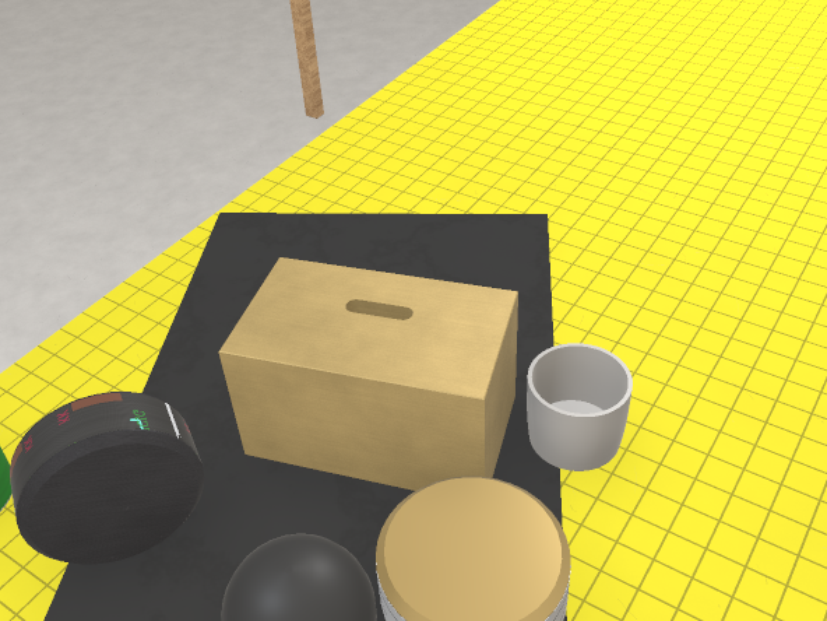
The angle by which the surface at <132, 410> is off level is 29°.
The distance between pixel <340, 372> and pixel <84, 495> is 13 centimetres.
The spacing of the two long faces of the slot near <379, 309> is 1 centimetre.
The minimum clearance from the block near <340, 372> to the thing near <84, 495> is 3 centimetres.
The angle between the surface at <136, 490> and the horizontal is 90°.
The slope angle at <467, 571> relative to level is 0°.
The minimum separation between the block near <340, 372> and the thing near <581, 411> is 1 centimetre.
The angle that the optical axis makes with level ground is 41°.
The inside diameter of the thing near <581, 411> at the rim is 5 centimetres.
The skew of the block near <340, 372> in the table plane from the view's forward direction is 71°.
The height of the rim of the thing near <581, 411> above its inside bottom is 4 centimetres.
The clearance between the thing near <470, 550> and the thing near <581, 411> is 4 centimetres.
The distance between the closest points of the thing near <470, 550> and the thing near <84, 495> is 9 centimetres.
